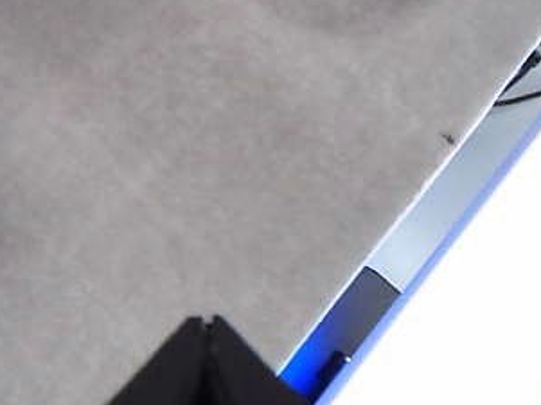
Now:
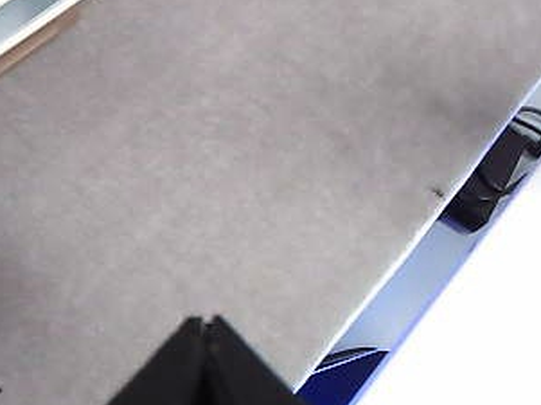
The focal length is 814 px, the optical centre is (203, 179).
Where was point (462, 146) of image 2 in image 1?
[477, 88]
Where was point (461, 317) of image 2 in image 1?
[468, 275]
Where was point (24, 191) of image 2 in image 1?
[1, 135]
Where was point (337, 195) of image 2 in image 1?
[342, 141]
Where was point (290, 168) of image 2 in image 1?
[293, 110]
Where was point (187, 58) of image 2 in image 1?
out of view
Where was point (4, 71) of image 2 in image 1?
out of view
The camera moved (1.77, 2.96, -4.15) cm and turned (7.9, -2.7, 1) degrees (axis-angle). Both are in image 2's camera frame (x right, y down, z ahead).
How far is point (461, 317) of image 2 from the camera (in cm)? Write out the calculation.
Same point in image 1: (468, 275)
Lens distortion: small
Without the rotation = (468, 275) rotated by (-7.9, 2.7, -1) degrees = (522, 389)
Shift in y = 389 - 317 = 72 px
Pixels from centre = 389 - 179 = 210 px
Depth = (focal length * move down - pixels from centre * move ahead) / shift = (814 * 2.96 - 210 * (-4.15)) / 72 = (2409.44 - (-871.5)) / 72 = 3280.94 / 72 = 45.6 cm
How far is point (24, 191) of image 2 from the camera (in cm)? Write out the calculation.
Same point in image 1: (1, 135)
Lens distortion: small
Without the rotation = (1, 135) rotated by (-7.9, 2.7, -1) degrees = (41, 251)
Shift in y = 251 - 191 = 60 px
Pixels from centre = 251 - 179 = 72 px
Depth = (focal length * move down - pixels from centre * move ahead) / shift = (814 * 2.96 - 72 * (-4.15)) / 60 = (2409.44 - (-298.8)) / 60 = 2708.24 / 60 = 45.1 cm
